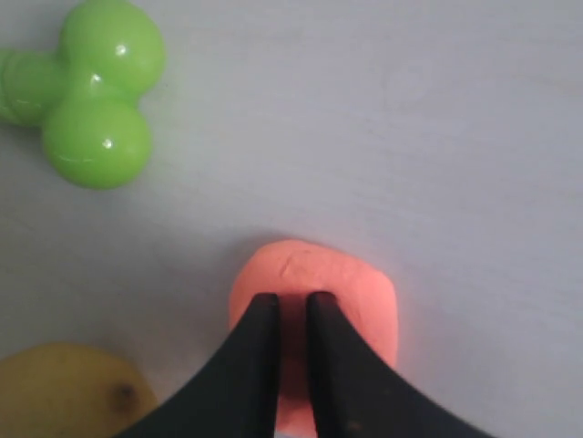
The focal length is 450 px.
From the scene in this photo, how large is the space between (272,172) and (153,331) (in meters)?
0.07

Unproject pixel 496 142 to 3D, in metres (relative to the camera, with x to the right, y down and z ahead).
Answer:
(0.056, -0.016, 0.122)

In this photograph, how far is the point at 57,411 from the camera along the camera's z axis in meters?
0.11

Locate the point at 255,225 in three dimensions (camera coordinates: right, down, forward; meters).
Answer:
(-0.011, 0.008, 0.142)

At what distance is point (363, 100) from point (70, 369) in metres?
0.11

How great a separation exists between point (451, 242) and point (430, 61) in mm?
51

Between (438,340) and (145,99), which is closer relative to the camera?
(438,340)

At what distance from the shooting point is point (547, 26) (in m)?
0.12

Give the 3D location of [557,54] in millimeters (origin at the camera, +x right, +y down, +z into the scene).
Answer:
(70, -39, 119)

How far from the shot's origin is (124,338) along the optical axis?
0.510 feet

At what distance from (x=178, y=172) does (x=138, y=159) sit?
0.02 m

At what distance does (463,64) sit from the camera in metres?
0.12

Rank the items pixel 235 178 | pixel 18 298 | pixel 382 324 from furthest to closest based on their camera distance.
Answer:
pixel 18 298, pixel 235 178, pixel 382 324

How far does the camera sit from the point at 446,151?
12.6 cm

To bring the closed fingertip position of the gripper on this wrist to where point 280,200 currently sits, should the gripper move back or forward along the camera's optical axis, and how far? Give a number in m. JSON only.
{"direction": "forward", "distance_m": 0.020}

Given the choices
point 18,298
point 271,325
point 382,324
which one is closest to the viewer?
point 271,325

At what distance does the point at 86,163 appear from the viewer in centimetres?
13.4

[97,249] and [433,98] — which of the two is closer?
[433,98]

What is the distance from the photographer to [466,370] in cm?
12.3

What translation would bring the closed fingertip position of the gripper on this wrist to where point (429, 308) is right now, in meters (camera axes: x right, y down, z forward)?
(0.037, -0.004, 0.006)

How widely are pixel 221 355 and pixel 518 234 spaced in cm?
8.4

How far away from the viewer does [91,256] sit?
16.0 cm

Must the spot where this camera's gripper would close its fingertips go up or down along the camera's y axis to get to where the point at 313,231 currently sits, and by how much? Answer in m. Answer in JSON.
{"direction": "up", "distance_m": 0.025}

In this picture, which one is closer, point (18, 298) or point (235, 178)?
point (235, 178)

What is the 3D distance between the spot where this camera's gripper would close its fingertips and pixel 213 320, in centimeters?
3.7

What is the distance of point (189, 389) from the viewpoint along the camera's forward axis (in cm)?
7.4
